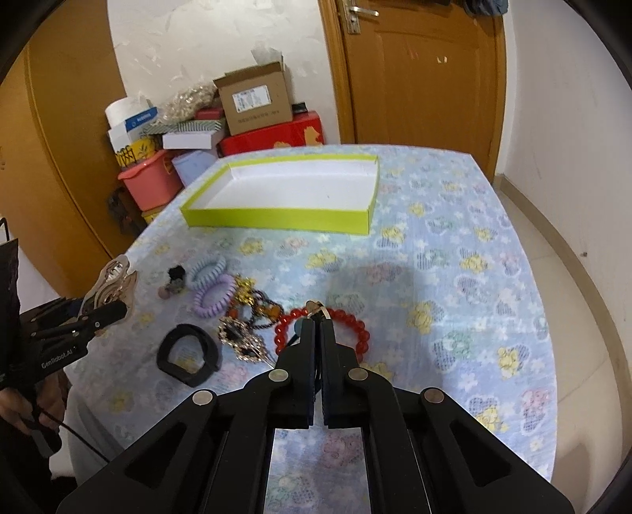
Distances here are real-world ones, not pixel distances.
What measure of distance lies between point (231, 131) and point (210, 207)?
23.70 inches

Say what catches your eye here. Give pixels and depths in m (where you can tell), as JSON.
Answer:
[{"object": "red bead bracelet", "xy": [350, 319]}, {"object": "open lime-green box", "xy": [276, 216], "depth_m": 0.277}]

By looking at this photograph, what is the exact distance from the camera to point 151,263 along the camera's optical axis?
0.30 meters

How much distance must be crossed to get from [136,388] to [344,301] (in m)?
0.23

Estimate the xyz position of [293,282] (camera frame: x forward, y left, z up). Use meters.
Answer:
(0.234, 0.021, -0.017)

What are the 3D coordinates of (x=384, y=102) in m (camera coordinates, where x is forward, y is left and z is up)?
(0.836, -0.299, 0.691)

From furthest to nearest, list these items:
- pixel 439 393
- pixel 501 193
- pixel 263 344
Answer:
pixel 501 193 → pixel 263 344 → pixel 439 393

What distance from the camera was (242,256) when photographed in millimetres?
272

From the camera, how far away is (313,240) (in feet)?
0.89

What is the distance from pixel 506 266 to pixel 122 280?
1.303ft

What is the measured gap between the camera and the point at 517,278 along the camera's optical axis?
0.613ft

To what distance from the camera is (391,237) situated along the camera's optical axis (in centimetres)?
25.5

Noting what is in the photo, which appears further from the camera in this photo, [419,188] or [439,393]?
[419,188]

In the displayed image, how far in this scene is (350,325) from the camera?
191 mm

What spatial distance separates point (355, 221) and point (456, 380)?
0.599 feet

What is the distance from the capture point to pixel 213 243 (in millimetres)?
298

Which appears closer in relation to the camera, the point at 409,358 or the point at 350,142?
the point at 409,358

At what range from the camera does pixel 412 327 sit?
182 mm
